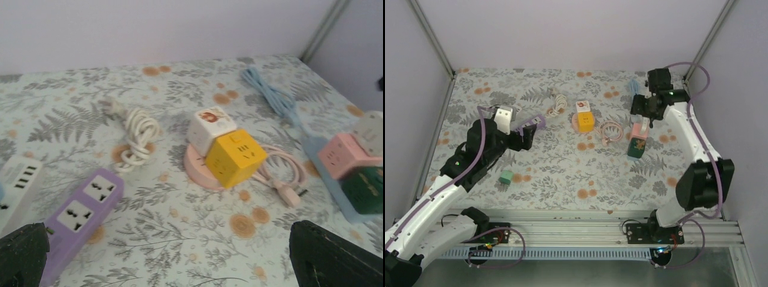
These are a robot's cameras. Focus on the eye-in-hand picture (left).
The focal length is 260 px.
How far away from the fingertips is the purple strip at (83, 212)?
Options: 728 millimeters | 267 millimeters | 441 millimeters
267 millimeters
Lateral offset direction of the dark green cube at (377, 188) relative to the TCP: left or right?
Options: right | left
right
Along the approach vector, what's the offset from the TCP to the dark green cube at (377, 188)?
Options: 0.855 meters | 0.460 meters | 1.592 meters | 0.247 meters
0.247 meters
